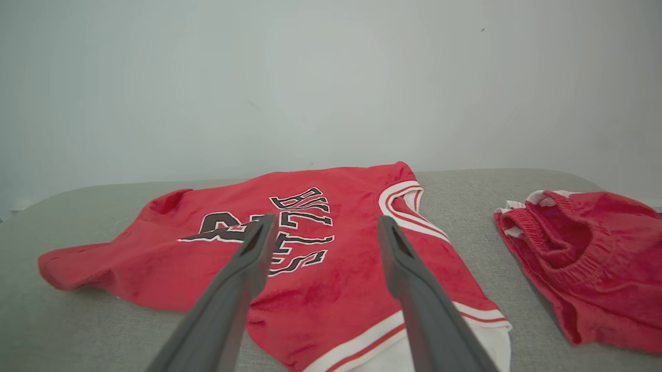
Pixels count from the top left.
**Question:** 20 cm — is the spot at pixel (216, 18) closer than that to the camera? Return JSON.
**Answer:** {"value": false}

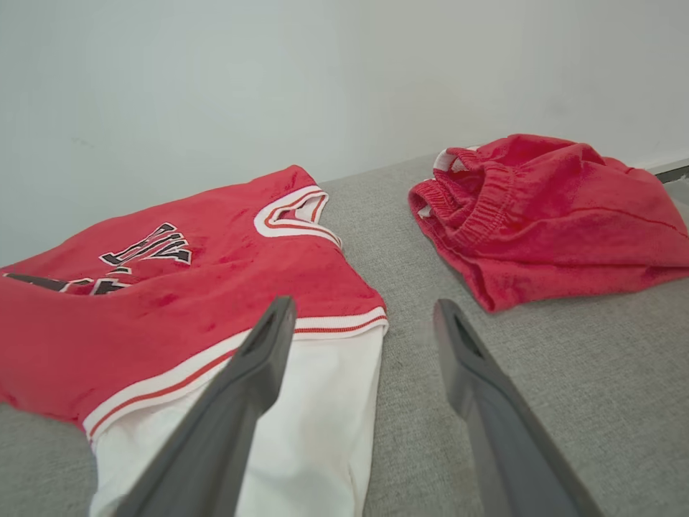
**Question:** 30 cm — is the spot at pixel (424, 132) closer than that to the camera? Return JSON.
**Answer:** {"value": false}

